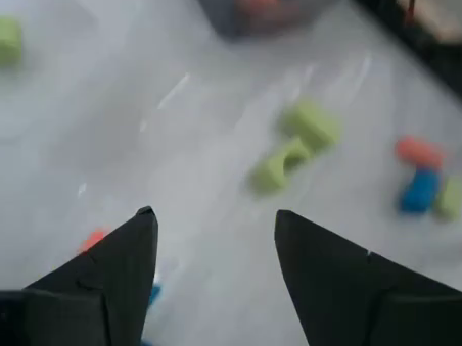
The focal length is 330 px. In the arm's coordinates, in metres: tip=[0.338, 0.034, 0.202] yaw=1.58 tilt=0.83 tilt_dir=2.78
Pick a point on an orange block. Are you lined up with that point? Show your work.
Orange block: pixel (417, 152)
Going straight down, the gripper lands at: (114, 275)
Gap right in the image ≈ 0.385 m
Gap up in the image ≈ 0.163 m
Image right, in the arm's axes = (cos(yaw), sin(yaw)) = (cos(1.58), sin(1.58)) = (-0.009, 1.000)
Image up, in the arm's axes = (-sin(yaw), cos(yaw)) = (-1.000, -0.009)
Move = gap right × image right + gap up × image up = 0.385 × (-0.009, 1.000) + 0.163 × (-1.000, -0.009) = (-0.166, 0.384) m
Target = tip + move = (0.338, 0.034) + (-0.166, 0.384) = (0.172, 0.418) m
Distance to move = √((-0.166)² + 0.384²) = 0.418 m
Lined up (within 0.02 m)? 0.418 ≥ 0.02, so no
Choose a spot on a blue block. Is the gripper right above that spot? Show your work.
Blue block: pixel (420, 194)
Going straight down, the gripper lands at: (114, 275)
Gap right in the image ≈ 0.358 m
Gap up in the image ≈ 0.100 m
Image right, in the arm's axes = (cos(yaw), sin(yaw)) = (cos(1.58), sin(1.58)) = (-0.009, 1.000)
Image up, in the arm's axes = (-sin(yaw), cos(yaw)) = (-1.000, -0.009)
Move = gap right × image right + gap up × image up = 0.358 × (-0.009, 1.000) + 0.100 × (-1.000, -0.009) = (-0.103, 0.357) m
Target = tip + move = (0.338, 0.034) + (-0.103, 0.357) = (0.235, 0.391) m
Distance to move = √((-0.103)² + 0.357²) = 0.372 m
Lined up (within 0.02 m)? 0.372 ≥ 0.02, so no
